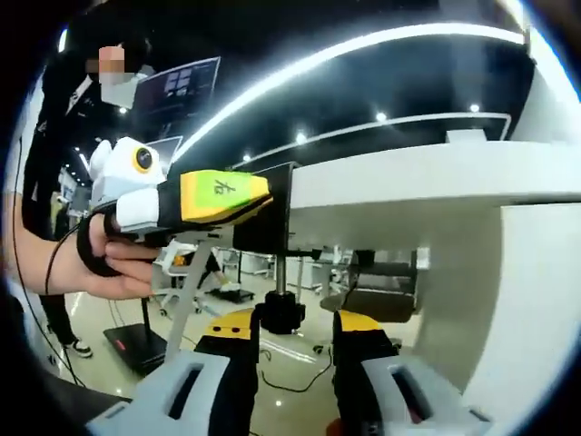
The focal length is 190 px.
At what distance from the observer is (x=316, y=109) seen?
112.65 inches

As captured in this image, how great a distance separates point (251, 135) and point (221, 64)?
1848 mm

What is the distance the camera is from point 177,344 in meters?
0.581

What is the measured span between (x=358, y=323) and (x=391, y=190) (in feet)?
0.223

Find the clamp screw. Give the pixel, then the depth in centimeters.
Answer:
[280, 277], 13.3 centimeters

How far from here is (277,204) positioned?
109 millimetres

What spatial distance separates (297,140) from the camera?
3.645m

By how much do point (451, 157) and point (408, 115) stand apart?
11.492ft

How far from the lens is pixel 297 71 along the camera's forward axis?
67.28 inches

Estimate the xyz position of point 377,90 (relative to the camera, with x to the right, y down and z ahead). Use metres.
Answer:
(1.153, -1.908, 2.212)

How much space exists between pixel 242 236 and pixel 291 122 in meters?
3.619

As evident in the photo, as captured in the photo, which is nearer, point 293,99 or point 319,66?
point 319,66

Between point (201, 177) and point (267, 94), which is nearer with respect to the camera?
point (201, 177)

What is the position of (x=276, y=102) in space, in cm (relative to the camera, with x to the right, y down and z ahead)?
(-38.4, -194.3, 275.9)

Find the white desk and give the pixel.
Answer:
(427, 182)

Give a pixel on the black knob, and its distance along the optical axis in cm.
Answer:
[279, 316], 11.9 cm

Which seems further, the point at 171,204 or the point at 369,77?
the point at 369,77

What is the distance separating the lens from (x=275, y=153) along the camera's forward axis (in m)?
4.233

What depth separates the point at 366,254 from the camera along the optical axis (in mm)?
603

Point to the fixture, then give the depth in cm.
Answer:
(268,211), 11.2 cm

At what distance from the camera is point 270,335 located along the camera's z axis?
1.234 m
